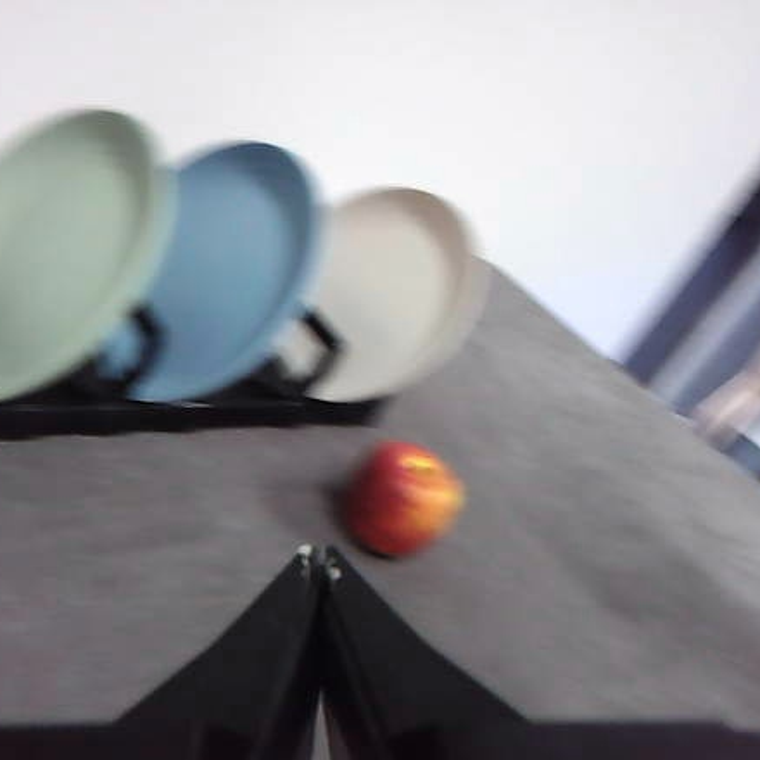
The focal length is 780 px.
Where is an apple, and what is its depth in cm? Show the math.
Location: (405, 498)
Edge pixels: (356, 544), (440, 460)
Size in pixels = √((440 − 356)² + (544 − 460)²) = 119 px
True size ≈ 8.1 cm
Depth = focal length × true size / size in pixels = 780 × 8.1 / 119 = 53.1 cm
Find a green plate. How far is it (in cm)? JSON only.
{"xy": [47, 249], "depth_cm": 50.0}
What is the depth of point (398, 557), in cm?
54.9
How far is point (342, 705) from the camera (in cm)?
9.8
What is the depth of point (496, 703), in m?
0.082
